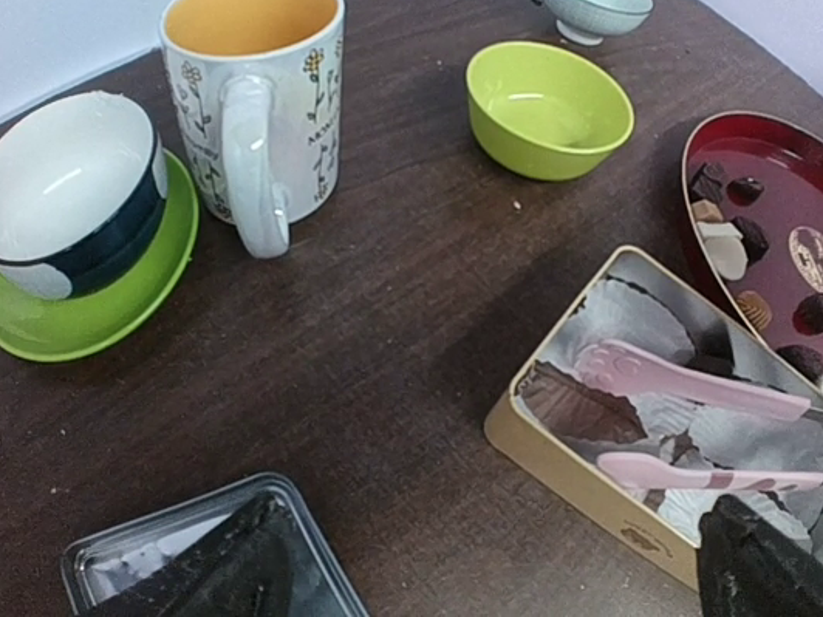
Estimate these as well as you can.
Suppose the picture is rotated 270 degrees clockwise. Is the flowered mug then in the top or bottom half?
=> Bottom
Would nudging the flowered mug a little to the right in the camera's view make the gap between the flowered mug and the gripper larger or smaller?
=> Smaller
